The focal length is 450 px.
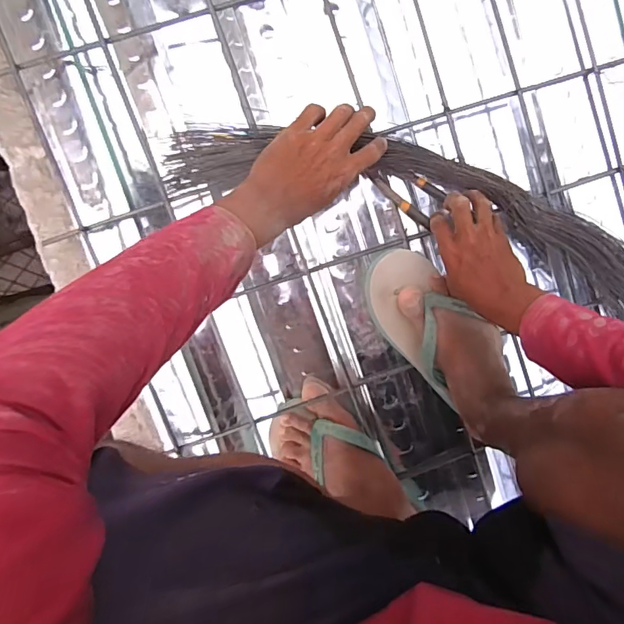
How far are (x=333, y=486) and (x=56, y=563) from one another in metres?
0.42

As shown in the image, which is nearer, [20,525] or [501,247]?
[20,525]

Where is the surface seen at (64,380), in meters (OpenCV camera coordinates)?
(-0.118, 0.029, 0.262)

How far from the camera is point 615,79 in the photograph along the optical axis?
467 millimetres

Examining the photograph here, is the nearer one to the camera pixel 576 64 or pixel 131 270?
pixel 131 270

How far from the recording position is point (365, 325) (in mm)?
606

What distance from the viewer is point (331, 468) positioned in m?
0.62

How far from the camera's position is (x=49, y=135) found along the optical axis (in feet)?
1.95

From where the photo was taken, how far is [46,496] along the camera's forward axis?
0.24 m

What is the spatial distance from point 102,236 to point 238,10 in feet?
1.10

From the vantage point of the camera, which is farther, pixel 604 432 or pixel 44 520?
pixel 604 432

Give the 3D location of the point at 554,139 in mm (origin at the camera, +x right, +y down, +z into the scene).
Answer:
(324, -230, 514)

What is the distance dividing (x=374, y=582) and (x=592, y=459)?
202mm

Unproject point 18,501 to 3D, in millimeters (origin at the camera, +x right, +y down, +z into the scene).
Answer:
(-115, 73, 229)

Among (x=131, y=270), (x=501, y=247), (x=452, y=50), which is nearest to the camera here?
(x=131, y=270)

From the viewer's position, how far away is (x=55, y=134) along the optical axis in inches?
23.50

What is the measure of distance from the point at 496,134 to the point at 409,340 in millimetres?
338

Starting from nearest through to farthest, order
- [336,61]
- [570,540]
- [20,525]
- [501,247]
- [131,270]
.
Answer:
[20,525] → [570,540] → [131,270] → [501,247] → [336,61]

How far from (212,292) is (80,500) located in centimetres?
15.4

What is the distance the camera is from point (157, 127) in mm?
631

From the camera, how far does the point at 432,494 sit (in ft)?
2.15

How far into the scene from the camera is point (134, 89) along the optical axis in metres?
0.60

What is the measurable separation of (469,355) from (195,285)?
0.34m
